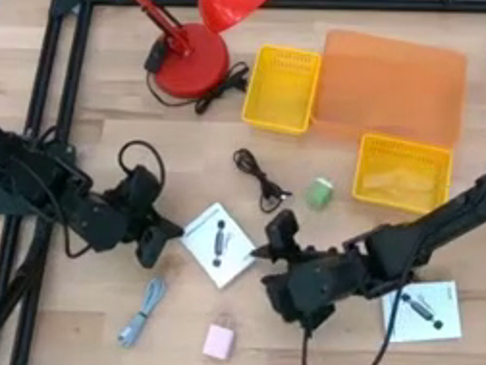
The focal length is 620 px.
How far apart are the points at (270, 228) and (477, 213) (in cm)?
30.1
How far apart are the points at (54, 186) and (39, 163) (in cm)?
4.2
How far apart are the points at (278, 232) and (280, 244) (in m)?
0.018
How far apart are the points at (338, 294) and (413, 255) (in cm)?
10.8
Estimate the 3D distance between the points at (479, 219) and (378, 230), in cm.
15.7
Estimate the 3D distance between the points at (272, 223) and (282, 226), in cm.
1.7
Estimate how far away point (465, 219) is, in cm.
72.7
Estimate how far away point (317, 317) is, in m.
0.925
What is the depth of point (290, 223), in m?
0.898
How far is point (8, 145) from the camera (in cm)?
80.0
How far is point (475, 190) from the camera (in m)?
0.718
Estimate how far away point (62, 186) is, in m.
0.869
